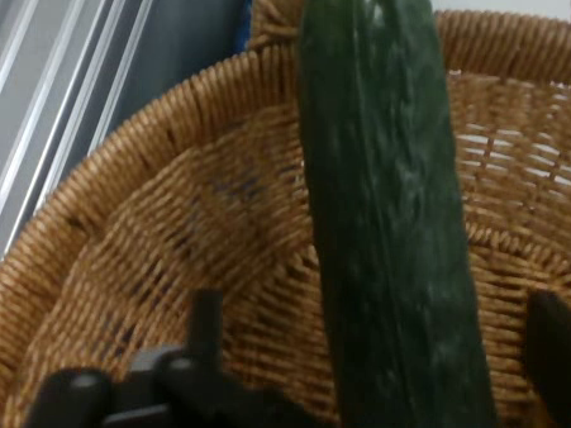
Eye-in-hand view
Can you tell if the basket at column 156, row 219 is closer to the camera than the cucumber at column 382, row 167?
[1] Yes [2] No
2
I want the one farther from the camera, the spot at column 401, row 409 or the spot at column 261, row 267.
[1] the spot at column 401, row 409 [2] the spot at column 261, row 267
2
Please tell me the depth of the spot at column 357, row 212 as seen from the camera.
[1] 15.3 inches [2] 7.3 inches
2
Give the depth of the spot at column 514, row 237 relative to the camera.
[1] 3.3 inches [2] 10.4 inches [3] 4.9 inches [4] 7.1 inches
2
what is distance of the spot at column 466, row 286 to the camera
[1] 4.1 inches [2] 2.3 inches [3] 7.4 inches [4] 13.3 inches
3
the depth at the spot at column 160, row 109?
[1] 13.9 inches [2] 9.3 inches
2
